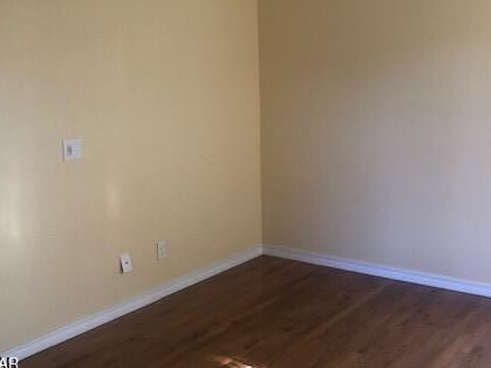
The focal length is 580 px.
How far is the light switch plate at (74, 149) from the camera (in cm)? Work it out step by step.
Edges: (72, 138), (72, 160)
Actual size ≈ 12.5 cm
Size in pixels = 160 - 138 = 22 px
Depth = focal length * actual size / size in pixels = 580 * 12.5 / 22 = 329.5 cm
